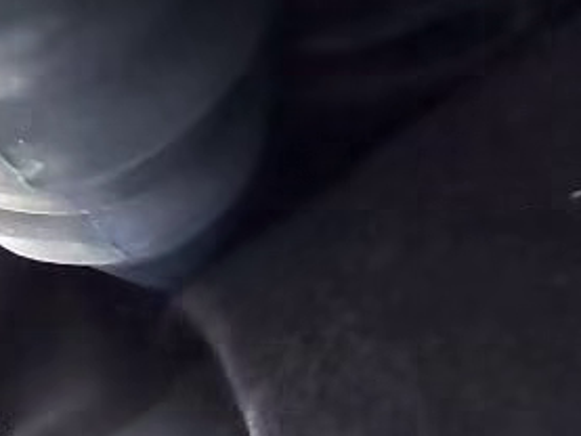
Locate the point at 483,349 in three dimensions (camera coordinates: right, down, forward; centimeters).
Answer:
(2.0, 1.4, 6.7)

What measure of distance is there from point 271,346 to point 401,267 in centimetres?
1.8

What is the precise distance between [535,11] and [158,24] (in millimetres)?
43

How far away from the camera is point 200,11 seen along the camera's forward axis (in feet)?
0.211

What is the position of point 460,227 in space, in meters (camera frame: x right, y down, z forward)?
(0.019, 0.001, 0.073)

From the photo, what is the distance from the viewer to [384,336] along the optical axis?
0.070m

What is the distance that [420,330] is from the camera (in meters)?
0.069

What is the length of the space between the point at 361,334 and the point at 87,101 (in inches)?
1.48

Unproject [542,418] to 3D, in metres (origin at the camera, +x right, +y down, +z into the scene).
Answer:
(0.025, 0.020, 0.063)

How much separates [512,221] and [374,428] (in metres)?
0.027

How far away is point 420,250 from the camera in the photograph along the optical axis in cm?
7.3

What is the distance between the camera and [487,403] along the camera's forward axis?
0.212 ft

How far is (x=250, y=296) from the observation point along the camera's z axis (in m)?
0.078

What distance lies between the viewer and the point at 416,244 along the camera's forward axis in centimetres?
7.3

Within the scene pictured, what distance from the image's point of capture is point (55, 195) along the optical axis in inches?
2.68

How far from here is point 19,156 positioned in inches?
2.57
